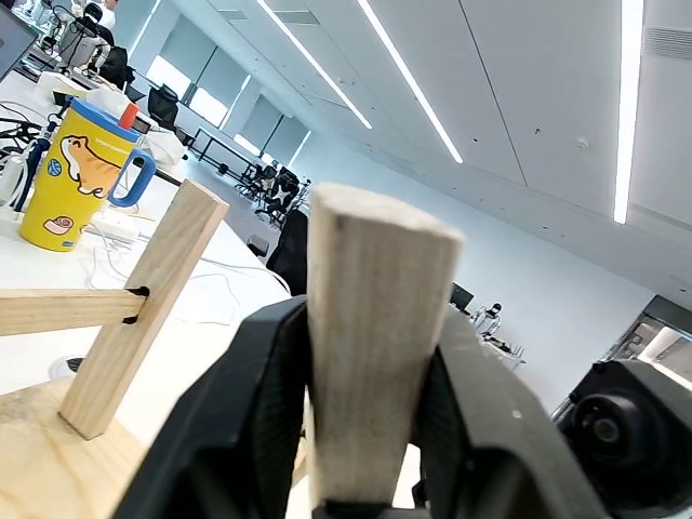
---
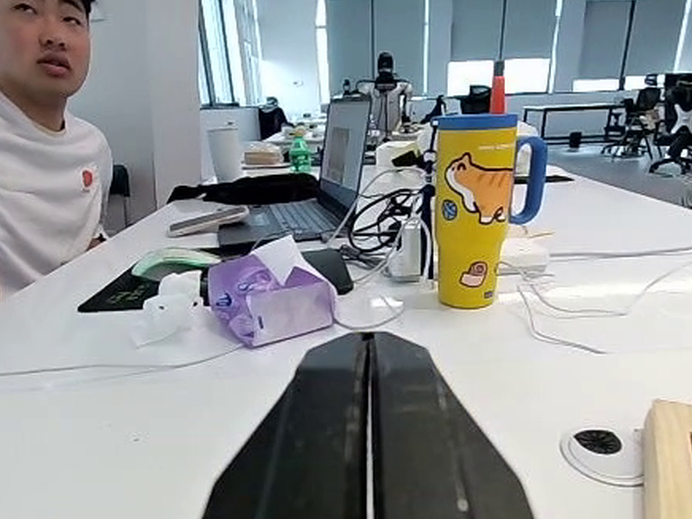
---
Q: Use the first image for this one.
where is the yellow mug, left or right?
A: left
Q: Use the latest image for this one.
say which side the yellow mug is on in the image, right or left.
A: right
